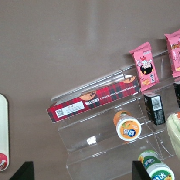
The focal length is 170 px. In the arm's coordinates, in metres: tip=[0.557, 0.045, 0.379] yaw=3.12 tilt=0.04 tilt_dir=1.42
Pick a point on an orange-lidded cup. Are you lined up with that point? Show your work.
Orange-lidded cup: at (128, 126)
Where the gripper would land: (92, 107)
Gap right in the picture ≈ 0.081 m
Gap up in the picture ≈ -0.033 m
Picture right, in the arm's axes = (cos(yaw), sin(yaw)) = (cos(3.12), sin(3.12)) = (-1.000, 0.022)
Picture up, in the arm's axes = (-sin(yaw), cos(yaw)) = (-0.022, -1.000)
Move = gap right * picture right + gap up * picture up = 0.081 * (-1.000, 0.022) + (-0.033) * (-0.022, -1.000) = (-0.080, 0.035) m
New position = tip + move = (0.557, 0.045) + (-0.080, 0.035) = (0.477, 0.080) m
Length of the move = sqrt((-0.080)^2 + 0.035^2) = 0.087 m
Lined up (within 0.02 m)? 0.087 >= 0.02, so no
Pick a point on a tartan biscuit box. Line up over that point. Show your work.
Tartan biscuit box: at (93, 99)
Where the gripper would land: (92, 107)
Gap right in the picture ≈ 0.004 m
Gap up in the picture ≈ 0.021 m
Picture right, in the arm's axes = (cos(yaw), sin(yaw)) = (cos(3.12), sin(3.12)) = (-1.000, 0.022)
Picture up, in the arm's axes = (-sin(yaw), cos(yaw)) = (-0.022, -1.000)
Move = gap right * picture right + gap up * picture up = 0.004 * (-1.000, 0.022) + 0.021 * (-0.022, -1.000) = (-0.004, -0.021) m
New position = tip + move = (0.557, 0.045) + (-0.004, -0.021) = (0.553, 0.024) m
Length of the move = sqrt((-0.004)^2 + (-0.021)^2) = 0.021 m
Lined up already (within 0.02 m)? 0.021 >= 0.02, so no
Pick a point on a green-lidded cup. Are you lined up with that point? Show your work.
Green-lidded cup: at (157, 169)
Where the gripper would land: (92, 107)
Gap right in the picture ≈ 0.127 m
Gap up in the picture ≈ -0.104 m
Picture right, in the arm's axes = (cos(yaw), sin(yaw)) = (cos(3.12), sin(3.12)) = (-1.000, 0.022)
Picture up, in the arm's axes = (-sin(yaw), cos(yaw)) = (-0.022, -1.000)
Move = gap right * picture right + gap up * picture up = 0.127 * (-1.000, 0.022) + (-0.104) * (-0.022, -1.000) = (-0.125, 0.107) m
New position = tip + move = (0.557, 0.045) + (-0.125, 0.107) = (0.432, 0.152) m
Length of the move = sqrt((-0.125)^2 + 0.107^2) = 0.165 m
Lined up (within 0.02 m)? 0.165 >= 0.02, so no
